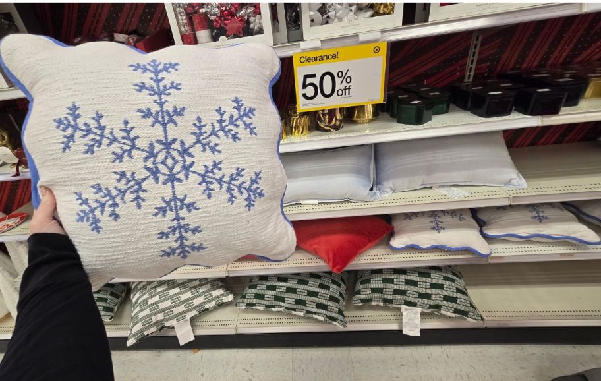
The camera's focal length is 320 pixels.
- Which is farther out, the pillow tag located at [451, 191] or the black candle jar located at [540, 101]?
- The pillow tag.
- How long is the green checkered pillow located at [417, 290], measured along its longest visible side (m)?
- I'd say 0.39 m.
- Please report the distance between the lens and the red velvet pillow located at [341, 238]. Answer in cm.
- 103 cm or so.
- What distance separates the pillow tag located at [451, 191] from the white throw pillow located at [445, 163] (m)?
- Around 0.08 m.
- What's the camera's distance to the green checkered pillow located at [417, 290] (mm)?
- Roughly 1082 mm.
